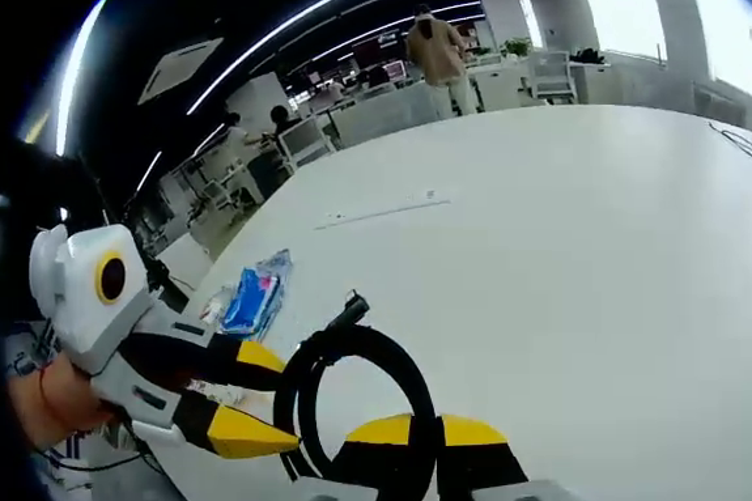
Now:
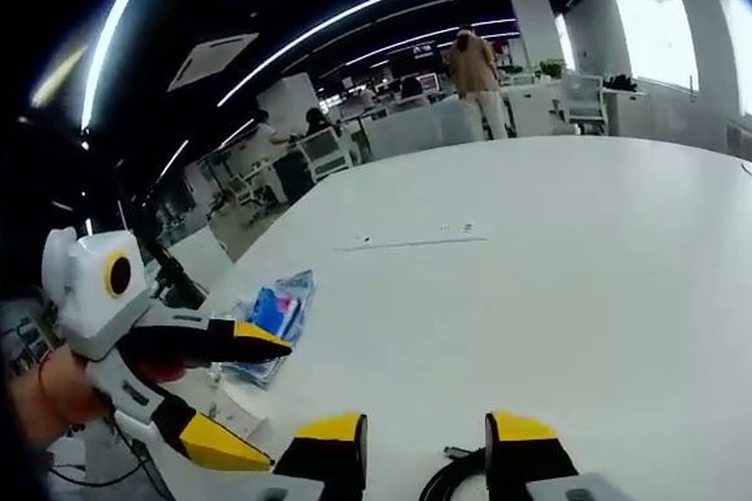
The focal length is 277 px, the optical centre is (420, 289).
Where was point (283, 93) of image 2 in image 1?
[252, 94]
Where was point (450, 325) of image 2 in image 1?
[419, 276]
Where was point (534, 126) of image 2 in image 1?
[502, 103]
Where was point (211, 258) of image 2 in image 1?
[194, 259]
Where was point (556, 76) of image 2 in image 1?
[522, 54]
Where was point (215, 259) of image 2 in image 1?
[198, 261]
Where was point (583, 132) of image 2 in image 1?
[552, 104]
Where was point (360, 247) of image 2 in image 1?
[333, 224]
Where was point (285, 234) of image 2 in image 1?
[263, 224]
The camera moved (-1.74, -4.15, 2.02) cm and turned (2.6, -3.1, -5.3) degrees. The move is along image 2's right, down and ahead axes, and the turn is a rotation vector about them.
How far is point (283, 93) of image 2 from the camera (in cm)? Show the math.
Match in image 1: (252, 94)
Lens distortion: too large to triangulate
Depth ~ 391.9 cm
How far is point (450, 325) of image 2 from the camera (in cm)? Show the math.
Match in image 1: (419, 276)
Lens distortion: small
Without the rotation = (419, 276) rotated by (-2.6, 3.1, 5.3) degrees = (435, 289)
Disparity in y = 289 - 325 = -36 px
Pixels from centre = 289 - 289 = 0 px
Depth = (focal length * move down - pixels from centre * move ahead) / disparity = (277 * (-4.15) - 0 * 2.02) / (-36) = (-1149.55 - 0) / (-36) = -1149.55 / (-36) = 31.9 cm
